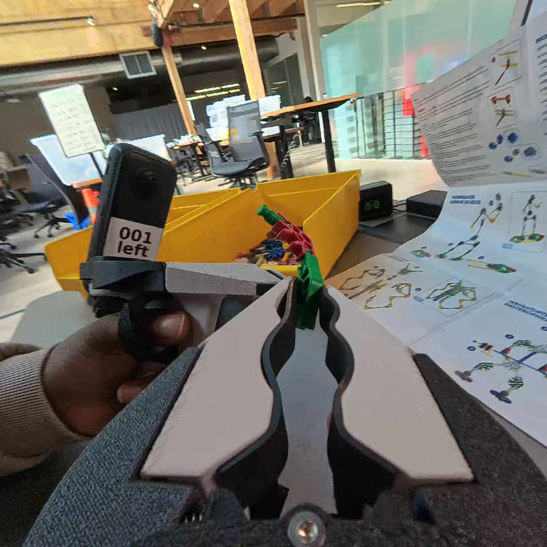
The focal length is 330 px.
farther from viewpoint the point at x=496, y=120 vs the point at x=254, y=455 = The point at x=496, y=120.
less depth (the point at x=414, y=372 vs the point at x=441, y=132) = The point at x=414, y=372.
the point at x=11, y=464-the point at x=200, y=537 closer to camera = The point at x=200, y=537.
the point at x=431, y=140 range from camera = 48cm.
